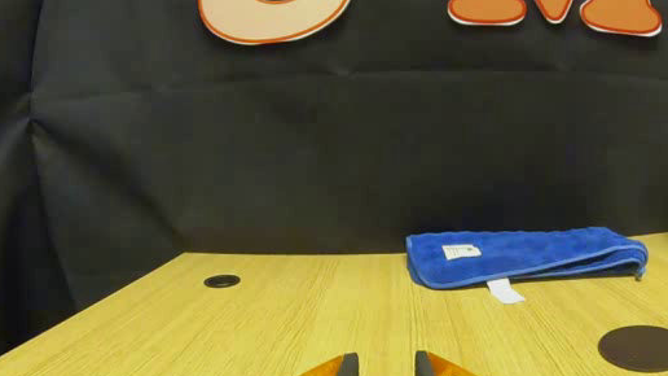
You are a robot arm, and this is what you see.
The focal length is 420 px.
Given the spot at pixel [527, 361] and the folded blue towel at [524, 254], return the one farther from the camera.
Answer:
the folded blue towel at [524, 254]
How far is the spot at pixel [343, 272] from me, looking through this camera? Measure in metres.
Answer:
approximately 0.625 metres
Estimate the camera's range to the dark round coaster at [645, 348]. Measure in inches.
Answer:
approximately 11.3 inches
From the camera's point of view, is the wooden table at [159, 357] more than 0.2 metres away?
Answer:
yep
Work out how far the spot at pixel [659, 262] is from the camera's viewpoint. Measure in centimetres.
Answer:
approximately 46.6 centimetres
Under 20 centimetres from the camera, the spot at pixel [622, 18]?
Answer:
nope
